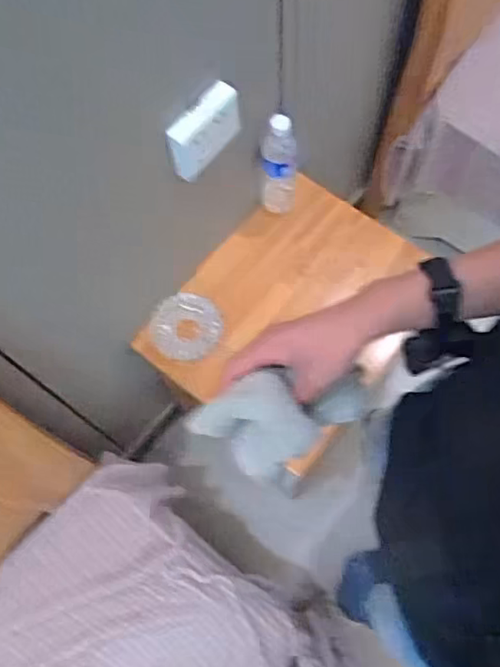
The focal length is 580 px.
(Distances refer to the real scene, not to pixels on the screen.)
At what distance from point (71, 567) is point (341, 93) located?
57.39 inches

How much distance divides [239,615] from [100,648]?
9.28 inches

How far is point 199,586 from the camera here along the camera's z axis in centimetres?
99.4

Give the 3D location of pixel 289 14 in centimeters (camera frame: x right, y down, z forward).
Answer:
(9.7, -77.0, 143.5)

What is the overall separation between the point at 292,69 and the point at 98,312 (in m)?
0.898

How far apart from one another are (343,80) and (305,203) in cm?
69.7

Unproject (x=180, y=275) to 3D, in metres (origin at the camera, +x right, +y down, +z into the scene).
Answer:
(-0.139, -0.116, 1.189)

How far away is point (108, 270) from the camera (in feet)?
3.634

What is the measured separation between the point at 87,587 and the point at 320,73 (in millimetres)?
1410

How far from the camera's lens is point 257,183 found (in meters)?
1.172

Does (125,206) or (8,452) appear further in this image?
(125,206)

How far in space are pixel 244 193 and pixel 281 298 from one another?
22.6cm

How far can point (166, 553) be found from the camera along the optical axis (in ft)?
3.304

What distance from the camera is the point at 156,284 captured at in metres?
1.176

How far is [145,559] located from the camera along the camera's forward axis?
1000 millimetres

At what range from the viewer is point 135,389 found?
125.1cm

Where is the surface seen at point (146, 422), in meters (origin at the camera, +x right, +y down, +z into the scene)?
(-0.236, 0.205, 1.345)

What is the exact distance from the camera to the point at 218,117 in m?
0.850

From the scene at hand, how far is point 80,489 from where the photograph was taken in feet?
3.424

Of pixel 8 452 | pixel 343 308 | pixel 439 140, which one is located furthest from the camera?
pixel 439 140

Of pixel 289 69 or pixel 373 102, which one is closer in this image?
pixel 289 69

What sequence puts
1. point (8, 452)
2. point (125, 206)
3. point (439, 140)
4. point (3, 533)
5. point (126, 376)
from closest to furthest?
point (8, 452) → point (3, 533) → point (125, 206) → point (126, 376) → point (439, 140)

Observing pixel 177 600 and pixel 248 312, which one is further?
pixel 248 312
